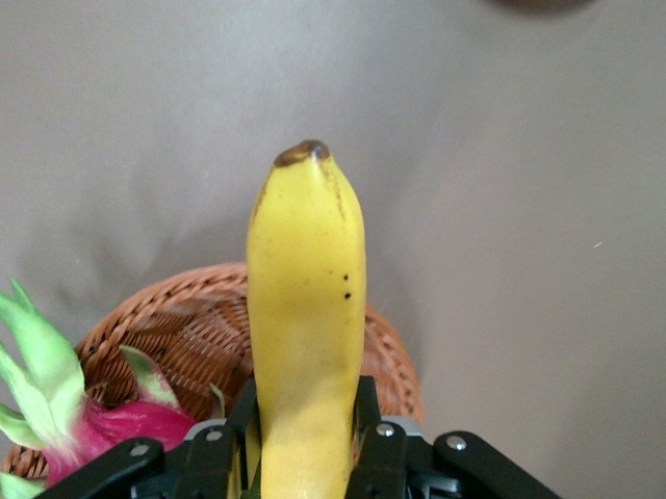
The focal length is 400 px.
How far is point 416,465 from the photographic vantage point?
107 millimetres

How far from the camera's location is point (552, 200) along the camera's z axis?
354 mm

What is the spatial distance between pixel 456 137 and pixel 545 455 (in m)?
0.321

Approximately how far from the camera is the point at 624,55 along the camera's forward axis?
0.346 m

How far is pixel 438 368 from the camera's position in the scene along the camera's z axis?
1.171 feet

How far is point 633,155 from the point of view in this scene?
0.363 m

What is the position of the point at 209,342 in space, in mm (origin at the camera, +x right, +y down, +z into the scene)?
(-94, 68, 299)

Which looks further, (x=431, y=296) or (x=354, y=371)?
(x=431, y=296)

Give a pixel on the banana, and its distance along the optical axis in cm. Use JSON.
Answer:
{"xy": [307, 292], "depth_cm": 11.1}

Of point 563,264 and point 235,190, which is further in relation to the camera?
point 563,264

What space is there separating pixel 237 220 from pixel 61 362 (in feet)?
0.481

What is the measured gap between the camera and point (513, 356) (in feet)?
1.215

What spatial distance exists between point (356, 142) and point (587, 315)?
27.4 cm

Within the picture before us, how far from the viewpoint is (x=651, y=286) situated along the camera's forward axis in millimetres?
389

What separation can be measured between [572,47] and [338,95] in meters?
0.207

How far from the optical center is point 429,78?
317mm

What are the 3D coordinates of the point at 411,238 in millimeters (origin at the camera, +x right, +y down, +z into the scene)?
(63, -10, 334)

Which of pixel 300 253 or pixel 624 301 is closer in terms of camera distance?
pixel 300 253
